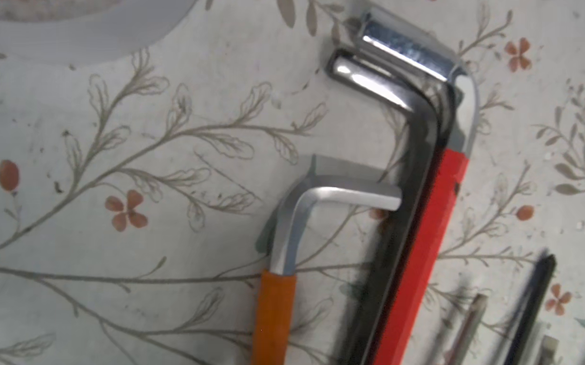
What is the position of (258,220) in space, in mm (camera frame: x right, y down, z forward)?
(-12, 12, 105)

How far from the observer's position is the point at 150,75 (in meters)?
0.099

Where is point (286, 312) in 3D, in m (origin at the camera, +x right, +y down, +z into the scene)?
(-0.002, 0.039, 0.097)

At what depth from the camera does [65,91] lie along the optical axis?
94mm

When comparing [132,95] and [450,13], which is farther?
[450,13]

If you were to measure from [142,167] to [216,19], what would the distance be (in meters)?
0.049

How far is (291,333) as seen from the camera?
10.7 centimetres

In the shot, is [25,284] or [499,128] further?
[499,128]

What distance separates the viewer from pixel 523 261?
127mm

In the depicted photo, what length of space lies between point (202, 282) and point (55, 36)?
0.073 m

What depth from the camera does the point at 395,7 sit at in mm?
117

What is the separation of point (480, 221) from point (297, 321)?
0.079 metres

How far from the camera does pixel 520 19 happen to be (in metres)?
0.127

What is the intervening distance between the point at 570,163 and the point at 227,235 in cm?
13.7

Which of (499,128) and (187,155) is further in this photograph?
(499,128)

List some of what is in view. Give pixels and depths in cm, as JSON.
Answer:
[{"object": "orange hex key", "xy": [272, 324], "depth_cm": 9.6}]

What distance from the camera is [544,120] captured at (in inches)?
5.10

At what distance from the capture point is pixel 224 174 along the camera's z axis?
0.103m
